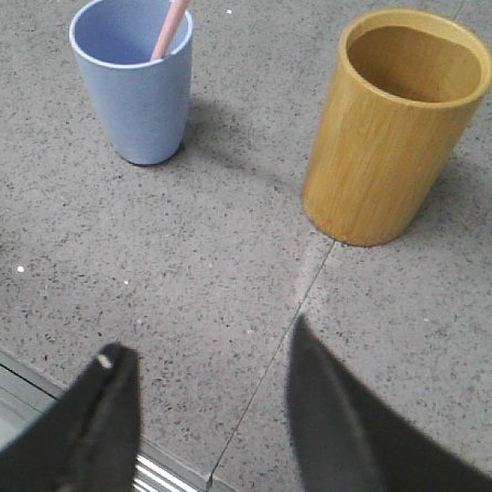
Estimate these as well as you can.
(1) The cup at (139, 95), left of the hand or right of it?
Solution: Should be left.
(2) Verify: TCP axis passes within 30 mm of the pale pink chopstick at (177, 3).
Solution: No
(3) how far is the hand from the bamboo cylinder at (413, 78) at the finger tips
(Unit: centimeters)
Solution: The fingertips are 28.9 cm from the bamboo cylinder at (413, 78).
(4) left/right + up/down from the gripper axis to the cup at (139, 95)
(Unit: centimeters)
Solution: To center the cup at (139, 95) on the tool axis, the gripper moves 4.3 cm left and 3.0 cm up.
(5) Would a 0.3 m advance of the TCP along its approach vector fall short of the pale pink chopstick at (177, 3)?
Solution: No
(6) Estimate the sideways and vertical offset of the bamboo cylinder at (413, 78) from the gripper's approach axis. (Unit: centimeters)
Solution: In the gripper's own frame, pointing the fingers straight at the bamboo cylinder at (413, 78) calls for a shift of 12.8 cm right and 4.0 cm up.
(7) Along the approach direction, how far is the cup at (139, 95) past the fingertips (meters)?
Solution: About 0.254 m.
